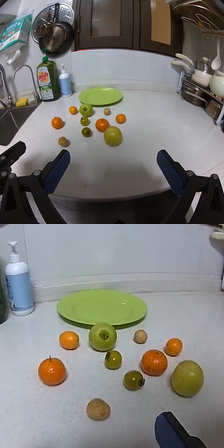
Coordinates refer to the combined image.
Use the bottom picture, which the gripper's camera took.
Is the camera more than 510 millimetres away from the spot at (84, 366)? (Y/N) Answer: N
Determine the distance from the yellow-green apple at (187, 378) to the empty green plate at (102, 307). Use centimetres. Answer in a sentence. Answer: A straight line from the yellow-green apple at (187, 378) to the empty green plate at (102, 307) would be 32.9 centimetres long.
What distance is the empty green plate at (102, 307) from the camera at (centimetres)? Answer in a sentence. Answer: The depth of the empty green plate at (102, 307) is 56.0 centimetres.
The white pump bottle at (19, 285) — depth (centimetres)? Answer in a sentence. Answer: In camera coordinates, the white pump bottle at (19, 285) has a depth of 47.2 centimetres.
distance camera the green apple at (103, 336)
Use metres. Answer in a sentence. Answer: The green apple at (103, 336) is at a depth of 0.375 metres.
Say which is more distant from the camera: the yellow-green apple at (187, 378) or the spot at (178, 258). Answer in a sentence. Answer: Comparing the yellow-green apple at (187, 378) with the spot at (178, 258), the object at greater depth is the spot at (178, 258).
